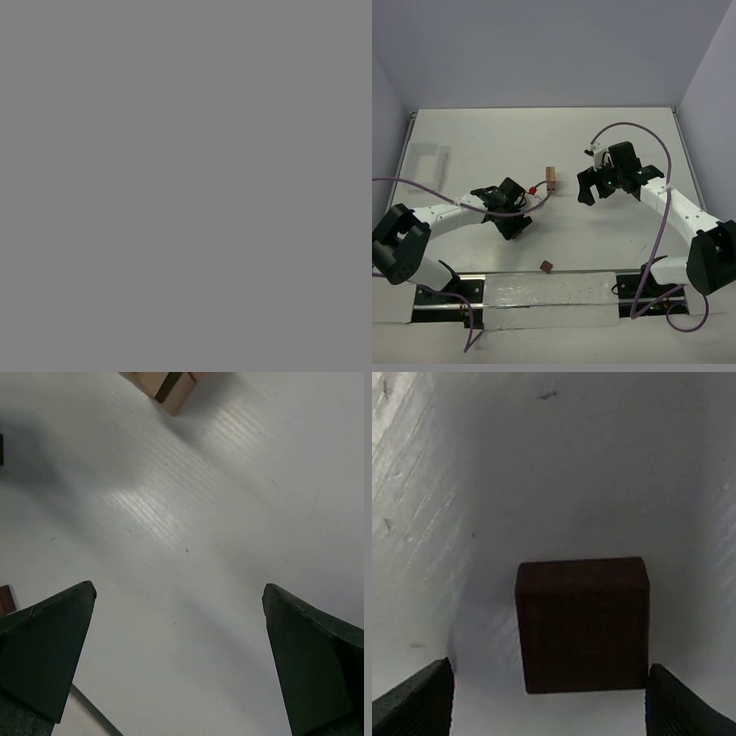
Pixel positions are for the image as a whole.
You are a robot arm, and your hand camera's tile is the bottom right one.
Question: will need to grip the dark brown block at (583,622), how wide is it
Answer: 0.030 m

